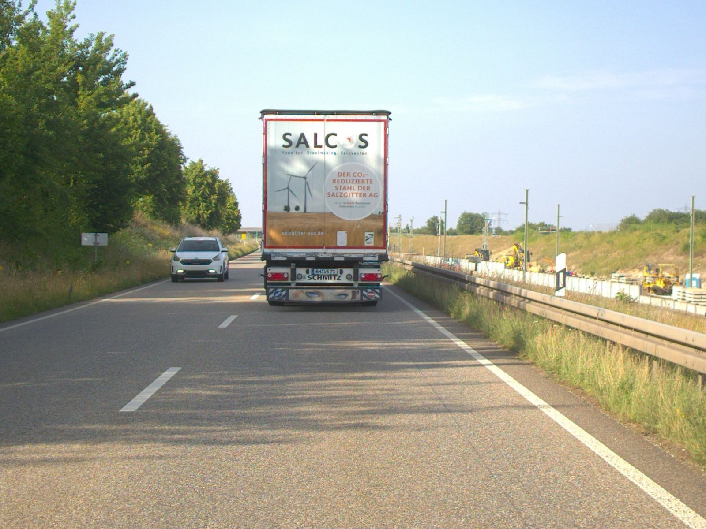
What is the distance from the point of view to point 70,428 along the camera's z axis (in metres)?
12.1

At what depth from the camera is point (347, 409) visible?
13.6 metres

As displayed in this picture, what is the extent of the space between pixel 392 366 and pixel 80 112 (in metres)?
42.1

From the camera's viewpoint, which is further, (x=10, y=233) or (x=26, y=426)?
(x=10, y=233)

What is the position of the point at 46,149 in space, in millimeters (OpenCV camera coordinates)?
(-10057, -3758, 49592)

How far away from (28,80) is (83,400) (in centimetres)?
3698

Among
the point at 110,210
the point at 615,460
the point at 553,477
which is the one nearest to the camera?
the point at 553,477

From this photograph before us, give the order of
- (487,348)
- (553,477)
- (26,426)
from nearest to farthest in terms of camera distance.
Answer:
(553,477) → (26,426) → (487,348)

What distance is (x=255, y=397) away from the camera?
1458cm

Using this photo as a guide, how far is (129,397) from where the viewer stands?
14.4m

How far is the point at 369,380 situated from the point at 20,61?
1526 inches

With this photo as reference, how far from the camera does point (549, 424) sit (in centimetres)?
1258

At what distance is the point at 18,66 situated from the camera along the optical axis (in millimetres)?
53477

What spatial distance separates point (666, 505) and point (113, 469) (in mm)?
3625

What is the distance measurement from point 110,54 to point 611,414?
4955 centimetres

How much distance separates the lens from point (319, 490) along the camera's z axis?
9228 millimetres

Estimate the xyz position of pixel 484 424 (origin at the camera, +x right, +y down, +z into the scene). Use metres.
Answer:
(1.10, 1.32, 12.62)

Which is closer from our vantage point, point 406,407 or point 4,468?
point 4,468

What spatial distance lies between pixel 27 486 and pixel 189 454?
5.45 feet

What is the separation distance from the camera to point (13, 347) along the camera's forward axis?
21.2m

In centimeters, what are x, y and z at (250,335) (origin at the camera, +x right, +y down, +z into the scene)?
(-159, 110, 2344)

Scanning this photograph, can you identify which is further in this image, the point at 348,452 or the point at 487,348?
the point at 487,348

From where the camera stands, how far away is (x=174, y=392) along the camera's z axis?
14834mm
